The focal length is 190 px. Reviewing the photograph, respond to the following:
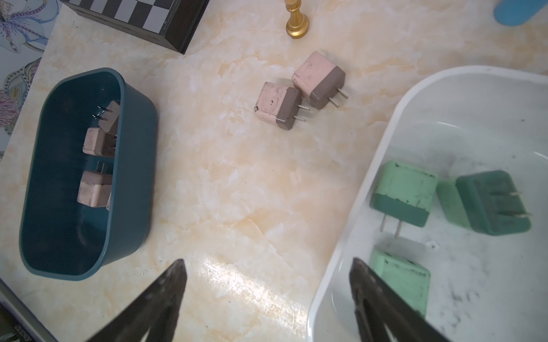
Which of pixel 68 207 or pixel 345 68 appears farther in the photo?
pixel 68 207

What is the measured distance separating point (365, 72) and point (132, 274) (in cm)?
39.3

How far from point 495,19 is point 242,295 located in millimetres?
384

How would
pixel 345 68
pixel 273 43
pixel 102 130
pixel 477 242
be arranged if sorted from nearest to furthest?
pixel 477 242
pixel 345 68
pixel 273 43
pixel 102 130

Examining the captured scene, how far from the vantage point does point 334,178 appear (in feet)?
0.70

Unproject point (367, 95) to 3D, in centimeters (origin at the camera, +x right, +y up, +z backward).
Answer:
(11.1, 7.7, -21.9)

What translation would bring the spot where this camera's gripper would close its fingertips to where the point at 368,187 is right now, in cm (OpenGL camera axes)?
(7.4, 3.7, -4.8)

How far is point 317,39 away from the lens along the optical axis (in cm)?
24.7

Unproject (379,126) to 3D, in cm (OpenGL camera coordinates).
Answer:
(12.0, 4.2, -21.0)

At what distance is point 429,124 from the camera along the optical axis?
0.644 feet

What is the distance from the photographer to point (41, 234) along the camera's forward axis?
264mm

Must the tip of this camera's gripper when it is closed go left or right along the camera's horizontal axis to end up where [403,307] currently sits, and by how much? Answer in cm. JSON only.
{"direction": "right", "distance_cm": 4.6}

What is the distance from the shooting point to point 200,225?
25.2 cm

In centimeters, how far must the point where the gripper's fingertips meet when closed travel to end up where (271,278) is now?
13.9

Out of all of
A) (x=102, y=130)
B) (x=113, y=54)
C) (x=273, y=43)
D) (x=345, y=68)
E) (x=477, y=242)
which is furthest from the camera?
(x=113, y=54)

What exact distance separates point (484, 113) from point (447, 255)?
4.90 inches

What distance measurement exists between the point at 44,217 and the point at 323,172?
0.39 m

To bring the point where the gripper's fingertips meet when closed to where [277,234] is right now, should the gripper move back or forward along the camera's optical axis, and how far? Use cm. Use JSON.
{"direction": "forward", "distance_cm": 12.8}

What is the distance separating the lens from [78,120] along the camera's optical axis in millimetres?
304

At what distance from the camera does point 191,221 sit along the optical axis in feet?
0.84

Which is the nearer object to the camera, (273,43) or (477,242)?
(477,242)

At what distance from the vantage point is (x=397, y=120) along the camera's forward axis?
14.4cm

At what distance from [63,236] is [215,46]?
1.140 feet

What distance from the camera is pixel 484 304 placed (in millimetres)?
165

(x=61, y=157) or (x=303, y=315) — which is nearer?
(x=303, y=315)

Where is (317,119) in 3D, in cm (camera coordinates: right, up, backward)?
(5.8, 5.4, -23.0)

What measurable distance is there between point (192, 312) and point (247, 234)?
0.380 ft
